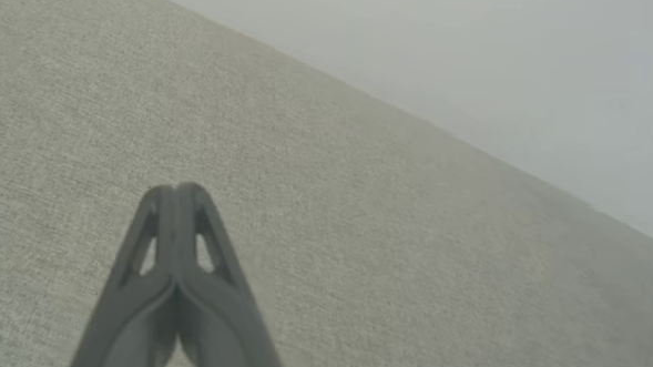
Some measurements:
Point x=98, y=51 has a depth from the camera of 31.1 cm.
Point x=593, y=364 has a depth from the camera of 36.6 cm.
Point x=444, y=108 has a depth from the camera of 75.9 cm.
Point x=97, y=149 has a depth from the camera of 25.0 cm.
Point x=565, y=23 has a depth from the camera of 70.2 cm.
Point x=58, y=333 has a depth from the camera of 18.3 cm.
